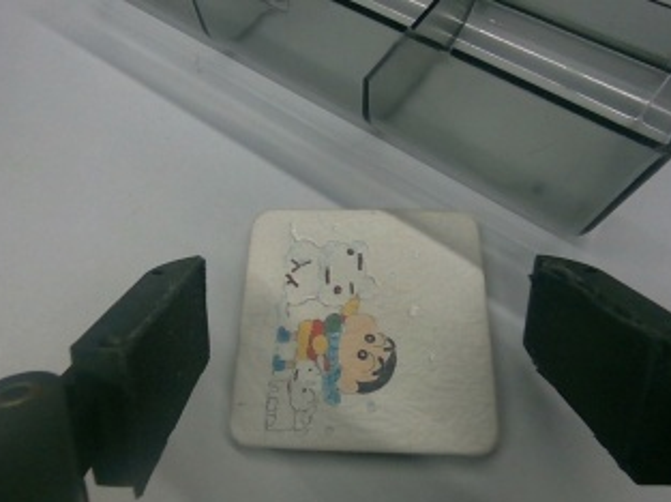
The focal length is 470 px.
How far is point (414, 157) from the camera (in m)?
0.13
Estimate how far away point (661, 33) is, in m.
0.12
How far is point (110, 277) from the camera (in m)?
0.12
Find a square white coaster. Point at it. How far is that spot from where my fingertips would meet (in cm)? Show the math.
Where the fingertips would meet: at (361, 292), depth ≈ 11.2 cm
Square white coaster: at (365, 374), depth ≈ 10.4 cm
Ahead = object depth − fingertip depth = 10.4 − 11.2 = -0.8 cm
Right of the fingertips ≈ 0.0 cm
Down from the fingertips ≈ 1.8 cm
Distance = √(ahead² + right² + down²) = √((-0.8)² + 0.0² + 1.8²) = 2.0 cm
